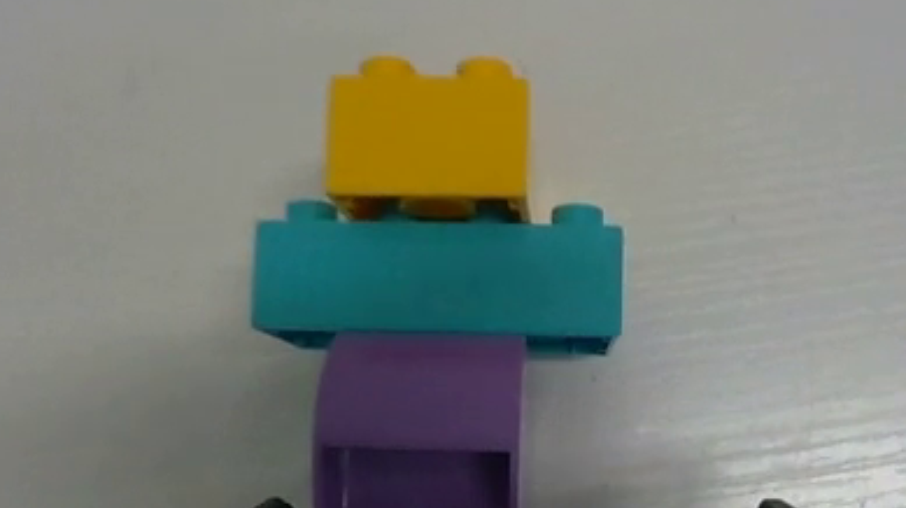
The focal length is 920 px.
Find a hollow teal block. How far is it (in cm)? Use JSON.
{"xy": [331, 278], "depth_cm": 15.6}
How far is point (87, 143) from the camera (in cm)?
21.1
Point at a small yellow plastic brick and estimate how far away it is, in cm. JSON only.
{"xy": [432, 145], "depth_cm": 14.5}
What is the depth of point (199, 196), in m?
0.209
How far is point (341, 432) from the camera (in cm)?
13.9
